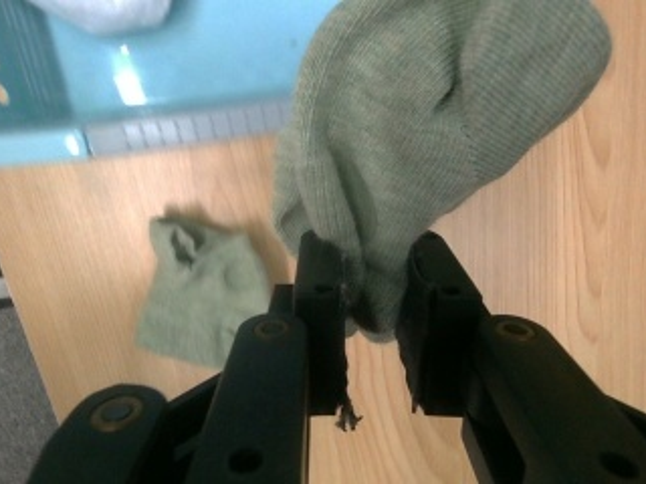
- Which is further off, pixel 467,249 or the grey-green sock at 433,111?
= pixel 467,249
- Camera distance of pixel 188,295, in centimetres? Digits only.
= 23.7
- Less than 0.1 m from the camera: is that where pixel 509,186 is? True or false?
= False.
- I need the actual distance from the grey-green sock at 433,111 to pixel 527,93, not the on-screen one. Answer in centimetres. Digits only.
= 1.6
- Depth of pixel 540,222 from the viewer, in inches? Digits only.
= 10.4
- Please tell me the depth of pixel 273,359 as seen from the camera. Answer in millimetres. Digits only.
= 65
